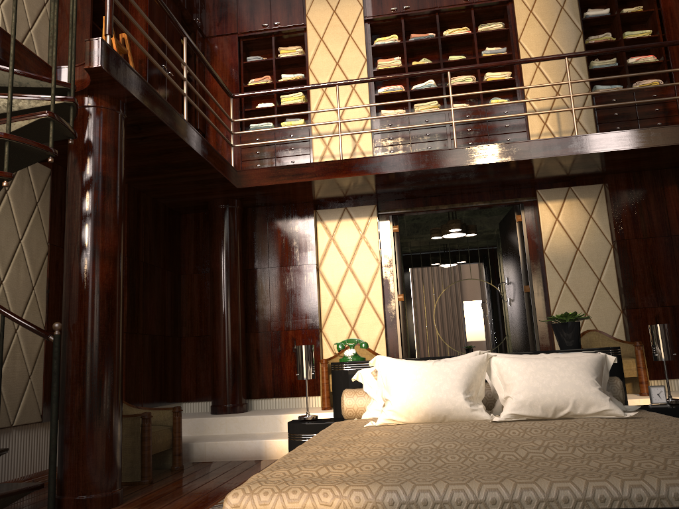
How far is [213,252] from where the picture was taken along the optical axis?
5356 mm

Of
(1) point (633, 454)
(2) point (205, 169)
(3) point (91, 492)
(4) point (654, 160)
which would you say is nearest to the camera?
(1) point (633, 454)

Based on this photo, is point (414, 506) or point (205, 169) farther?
point (205, 169)

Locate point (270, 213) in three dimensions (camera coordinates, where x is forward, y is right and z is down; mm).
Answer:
(5724, -674, -397)

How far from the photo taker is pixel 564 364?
2.44 metres

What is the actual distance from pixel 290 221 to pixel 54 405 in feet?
10.2

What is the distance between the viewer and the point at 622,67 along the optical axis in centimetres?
571

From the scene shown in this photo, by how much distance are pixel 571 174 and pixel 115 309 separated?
4.03 m

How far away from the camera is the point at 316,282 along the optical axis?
553 centimetres

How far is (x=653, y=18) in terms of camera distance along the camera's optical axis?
227 inches

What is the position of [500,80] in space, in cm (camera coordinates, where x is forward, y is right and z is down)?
(585, 161, -173)

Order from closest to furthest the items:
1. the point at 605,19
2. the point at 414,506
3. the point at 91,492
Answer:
the point at 414,506 < the point at 91,492 < the point at 605,19

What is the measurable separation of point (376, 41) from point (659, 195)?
3.12 metres

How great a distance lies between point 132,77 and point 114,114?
0.79 feet

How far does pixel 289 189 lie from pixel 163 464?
2467mm

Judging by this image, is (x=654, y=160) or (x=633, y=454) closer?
(x=633, y=454)

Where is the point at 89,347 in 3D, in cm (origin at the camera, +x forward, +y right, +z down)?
(303, -129, 48)

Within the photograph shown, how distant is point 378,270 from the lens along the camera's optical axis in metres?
5.58

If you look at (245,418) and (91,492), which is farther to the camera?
(245,418)

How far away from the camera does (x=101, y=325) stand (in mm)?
3073

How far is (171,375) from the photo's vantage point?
5.36 meters

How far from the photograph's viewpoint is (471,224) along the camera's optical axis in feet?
23.3

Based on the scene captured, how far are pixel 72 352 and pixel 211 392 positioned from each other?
261 centimetres
